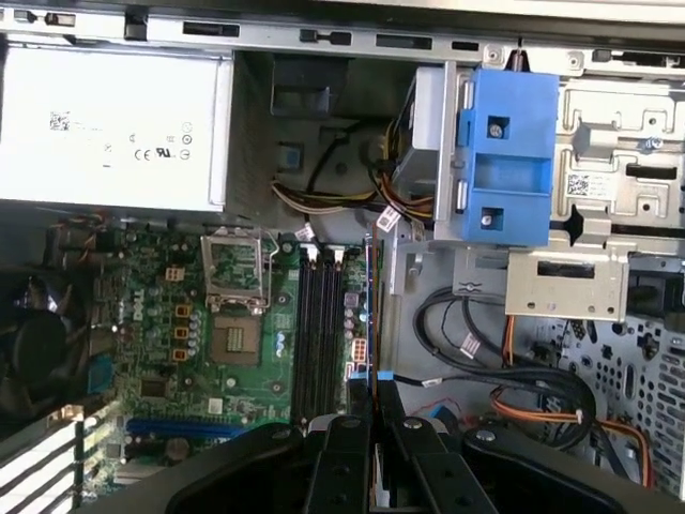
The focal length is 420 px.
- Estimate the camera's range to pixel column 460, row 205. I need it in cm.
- 20.4 centimetres
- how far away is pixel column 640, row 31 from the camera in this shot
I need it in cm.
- 19.5 centimetres
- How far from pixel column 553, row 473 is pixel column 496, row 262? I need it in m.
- 0.235 metres
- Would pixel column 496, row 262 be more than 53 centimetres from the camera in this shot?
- no
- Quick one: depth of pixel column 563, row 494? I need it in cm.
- 8.6 centimetres
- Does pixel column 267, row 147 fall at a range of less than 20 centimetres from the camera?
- no
